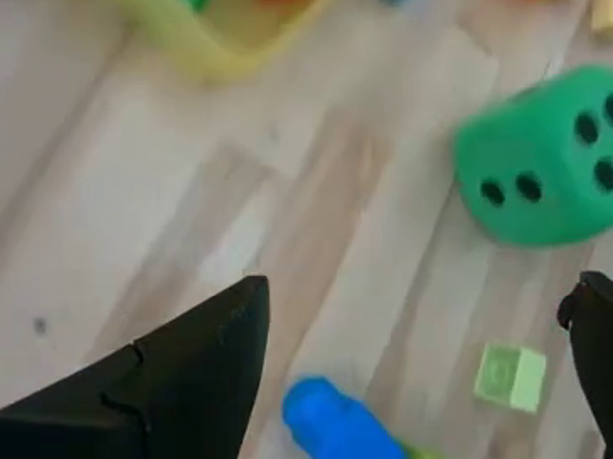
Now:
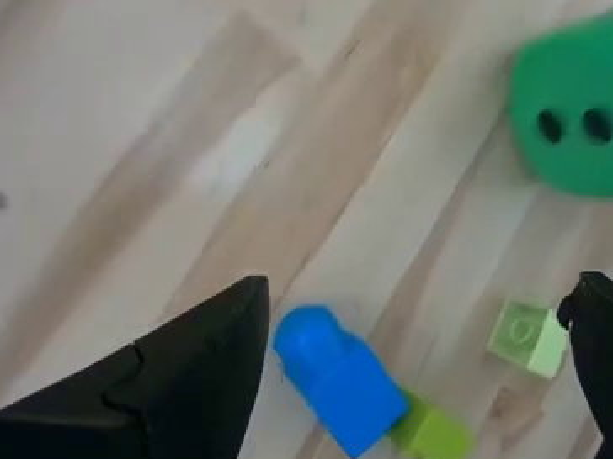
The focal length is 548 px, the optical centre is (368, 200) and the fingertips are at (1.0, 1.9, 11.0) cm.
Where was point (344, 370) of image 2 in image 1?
[346, 431]
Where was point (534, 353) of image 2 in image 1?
[513, 393]
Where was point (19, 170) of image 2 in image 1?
[54, 297]
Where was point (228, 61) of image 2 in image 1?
[217, 179]
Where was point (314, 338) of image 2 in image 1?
[317, 407]
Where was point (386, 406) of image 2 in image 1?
out of view
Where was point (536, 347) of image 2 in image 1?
[514, 386]
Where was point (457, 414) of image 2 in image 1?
out of view
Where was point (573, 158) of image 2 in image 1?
[515, 217]
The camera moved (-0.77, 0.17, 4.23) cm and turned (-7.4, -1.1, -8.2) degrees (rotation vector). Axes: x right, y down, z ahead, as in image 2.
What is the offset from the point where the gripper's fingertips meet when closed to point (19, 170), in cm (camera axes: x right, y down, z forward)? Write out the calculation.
In image 1: (54, 297)
Lens distortion: small
With the camera's turn undone = (54, 297) rotated by (7.4, 1.1, 8.2) degrees = (65, 181)
Parallax in x = 65 - 19 = 46 px
Pixels from centre = 65 - 368 = -303 px
Depth = (focal length · move right - pixels from centre · move ahead) / parallax = (548 · (-0.77) - (-303) · 4.23) / 46 = (-421.96 - (-1281.69)) / 46 = 859.73 / 46 = 18.7 cm
Right of the camera = (x - centre x) · depth / focal length = (19 - 368) · 18.7 / 548 = -11.9 cm
Down from the camera = (y - centre y) · depth / focal length = (170 - 200) · 18.7 / 548 = -1.0 cm
Offset = (right, down, depth) - fingertips = (-11.9, -1.0, 18.7) - (1.0, 1.9, 11.0) = (-12.9, -2.9, 7.7) cm
Would closing now pinch that exact spot? no
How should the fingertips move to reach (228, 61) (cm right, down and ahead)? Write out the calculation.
In image 1: (217, 179)
Lens distortion: small
With the camera's turn undone = (217, 179) rotated by (7.4, 1.1, 8.2) degrees = (236, 87)
Parallax in y = 87 - 61 = 26 px
Pixels from centre = 87 - 200 = -113 px
Depth = (focal length · move down - pixels from centre · move ahead) / parallax = (548 · 0.17 - (-113) · 4.23) / 26 = (93.16 - (-477.99)) / 26 = 571.15 / 26 = 22.0 cm
Right of the camera = (x - centre x) · depth / focal length = (228 - 368) · 22.0 / 548 = -5.6 cm
Down from the camera = (y - centre y) · depth / focal length = (61 - 200) · 22.0 / 548 = -5.6 cm
Offset = (right, down, depth) - fingertips = (-5.6, -5.6, 22.0) - (1.0, 1.9, 11.0) = (-6.6, -7.5, 11.0) cm
Would closing now pinch that exact spot? no
